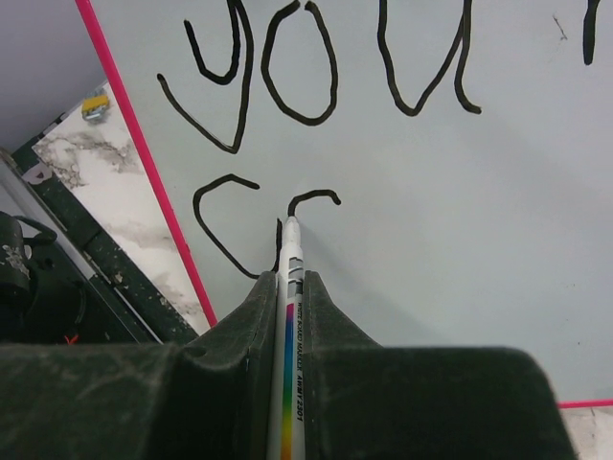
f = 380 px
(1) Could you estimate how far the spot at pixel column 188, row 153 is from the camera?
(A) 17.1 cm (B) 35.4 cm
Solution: A
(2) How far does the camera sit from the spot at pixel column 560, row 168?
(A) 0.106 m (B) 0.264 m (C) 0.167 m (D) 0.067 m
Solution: C
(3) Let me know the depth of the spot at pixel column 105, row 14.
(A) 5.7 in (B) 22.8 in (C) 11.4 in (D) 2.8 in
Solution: A
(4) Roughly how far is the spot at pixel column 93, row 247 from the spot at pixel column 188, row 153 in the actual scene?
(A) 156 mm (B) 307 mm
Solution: B
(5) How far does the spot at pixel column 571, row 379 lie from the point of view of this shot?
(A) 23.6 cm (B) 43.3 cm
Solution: A
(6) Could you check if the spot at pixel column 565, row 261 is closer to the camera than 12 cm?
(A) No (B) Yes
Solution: A
